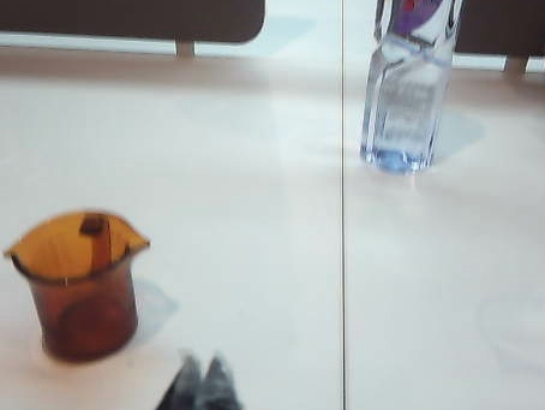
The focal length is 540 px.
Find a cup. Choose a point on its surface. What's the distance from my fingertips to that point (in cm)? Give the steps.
Where the fingertips would meet: at (205, 368), depth ≈ 9.6 cm
Cup: at (75, 259), depth ≈ 30.5 cm
Ahead = object depth − fingertip depth = 30.5 − 9.6 = 20.9 cm
Right of the fingertips ≈ -9.2 cm
Down from the fingertips ≈ 2.0 cm
Distance = √(ahead² + right² + down²) = √(20.9² + (-9.2)² + 2.0²) = 22.9 cm
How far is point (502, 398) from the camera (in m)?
0.27
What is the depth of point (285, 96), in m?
0.59
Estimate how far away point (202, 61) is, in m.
0.68
